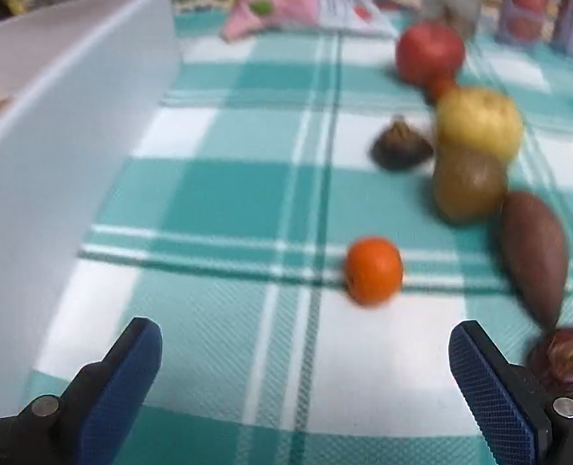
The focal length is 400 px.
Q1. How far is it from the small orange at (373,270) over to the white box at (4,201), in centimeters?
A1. 18.0

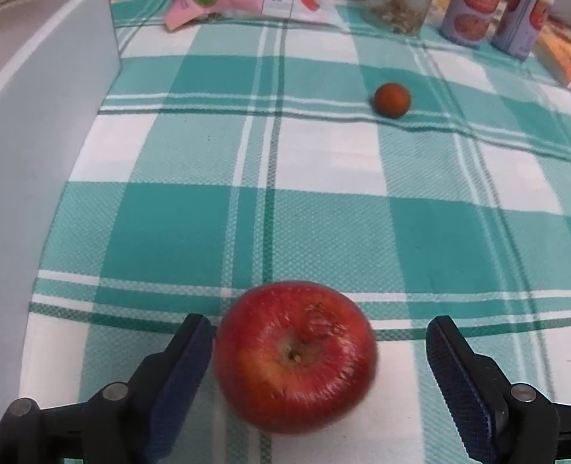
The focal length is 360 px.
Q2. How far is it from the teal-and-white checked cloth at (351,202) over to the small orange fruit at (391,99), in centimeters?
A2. 10.8

